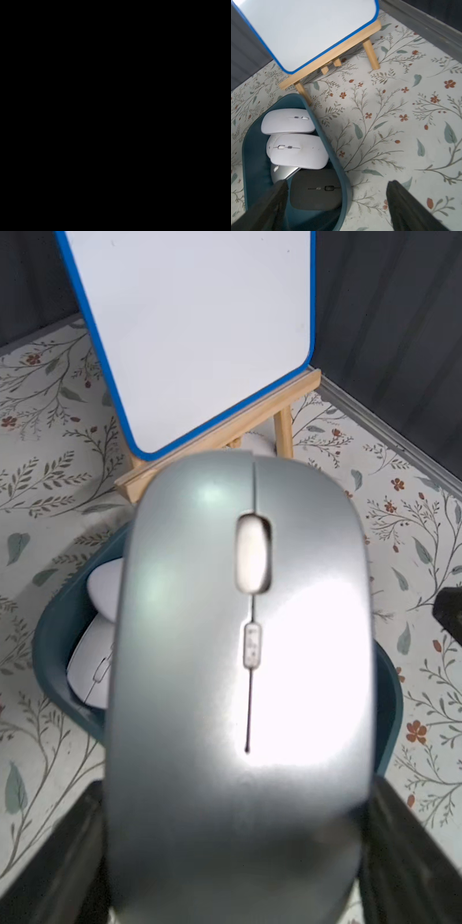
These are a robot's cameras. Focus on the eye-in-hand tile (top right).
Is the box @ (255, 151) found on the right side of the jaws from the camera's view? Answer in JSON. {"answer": false}
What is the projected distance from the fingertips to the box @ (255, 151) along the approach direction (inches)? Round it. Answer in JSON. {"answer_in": 6}
